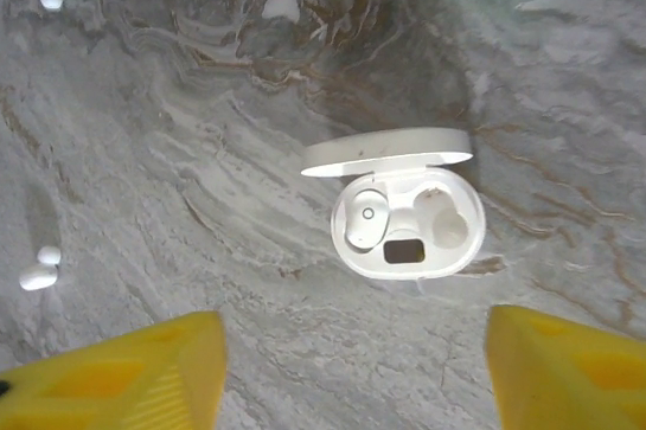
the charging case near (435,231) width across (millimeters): 56
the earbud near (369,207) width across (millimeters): 16
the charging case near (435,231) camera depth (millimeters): 168
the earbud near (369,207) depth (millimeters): 177
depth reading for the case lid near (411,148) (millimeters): 144
